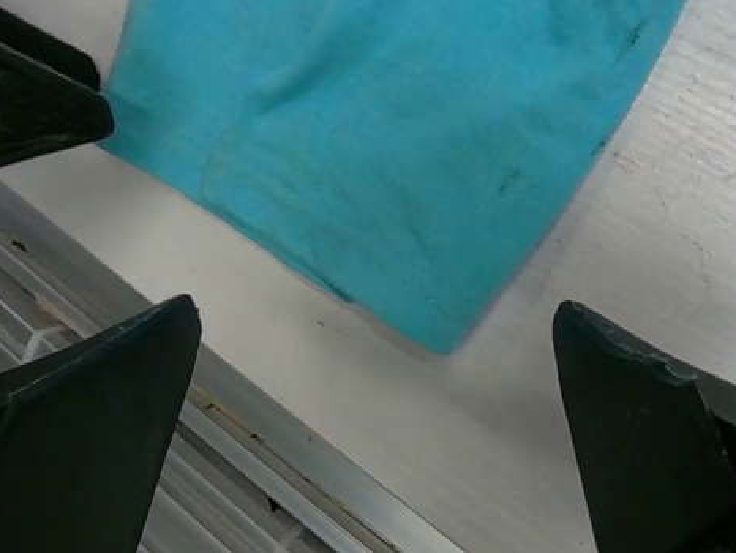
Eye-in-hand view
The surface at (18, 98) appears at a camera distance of 18.2 centimetres.
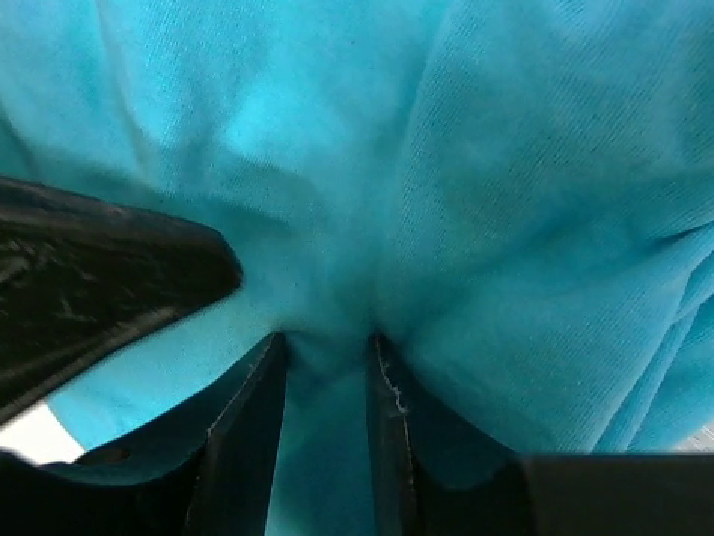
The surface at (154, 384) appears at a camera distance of 15.5 centimetres.
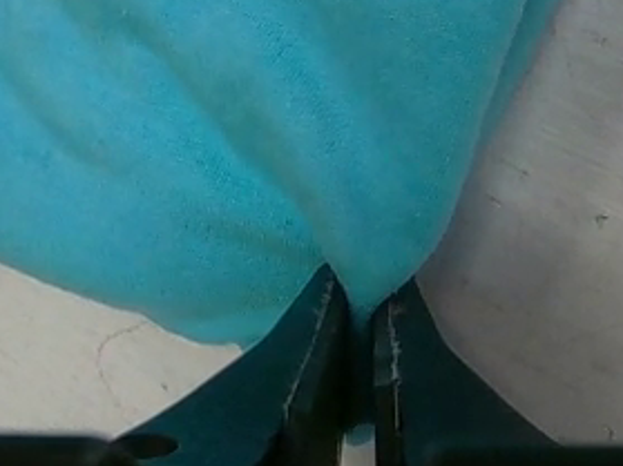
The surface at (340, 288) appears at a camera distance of 13.8 centimetres.
